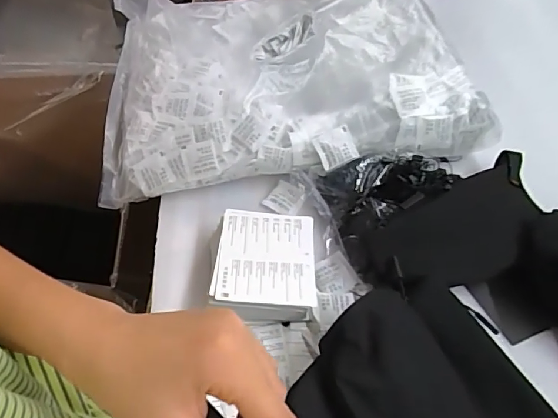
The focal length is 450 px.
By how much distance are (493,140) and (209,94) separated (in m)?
0.341

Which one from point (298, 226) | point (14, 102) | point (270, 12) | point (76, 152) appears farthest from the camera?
point (76, 152)

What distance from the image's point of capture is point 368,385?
0.356 meters

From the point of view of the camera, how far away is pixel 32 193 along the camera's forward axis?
1064 millimetres

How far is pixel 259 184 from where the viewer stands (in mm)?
545

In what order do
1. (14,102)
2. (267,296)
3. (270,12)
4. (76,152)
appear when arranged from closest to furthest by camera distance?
1. (267,296)
2. (270,12)
3. (14,102)
4. (76,152)

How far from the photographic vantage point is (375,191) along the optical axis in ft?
1.630

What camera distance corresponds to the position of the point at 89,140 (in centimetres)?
99.9

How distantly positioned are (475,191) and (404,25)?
0.265m

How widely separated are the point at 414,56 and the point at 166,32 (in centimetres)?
32.0

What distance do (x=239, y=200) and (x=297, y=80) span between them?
0.528 ft

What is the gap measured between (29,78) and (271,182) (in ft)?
2.149

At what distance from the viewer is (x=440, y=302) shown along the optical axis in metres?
0.424

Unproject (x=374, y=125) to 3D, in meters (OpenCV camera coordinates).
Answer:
(0.107, -0.096, 0.530)

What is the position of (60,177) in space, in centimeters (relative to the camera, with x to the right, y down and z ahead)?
(-53.9, -7.8, 105.4)

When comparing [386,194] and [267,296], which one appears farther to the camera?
[386,194]

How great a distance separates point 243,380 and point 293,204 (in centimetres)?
33.2

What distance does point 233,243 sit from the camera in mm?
454

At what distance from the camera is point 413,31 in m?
0.627

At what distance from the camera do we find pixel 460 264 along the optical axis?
45.4 cm

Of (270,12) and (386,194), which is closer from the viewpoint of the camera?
(386,194)

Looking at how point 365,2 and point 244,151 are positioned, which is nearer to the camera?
point 244,151

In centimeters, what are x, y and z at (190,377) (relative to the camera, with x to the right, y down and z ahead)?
(-4.1, 7.6, 20.6)
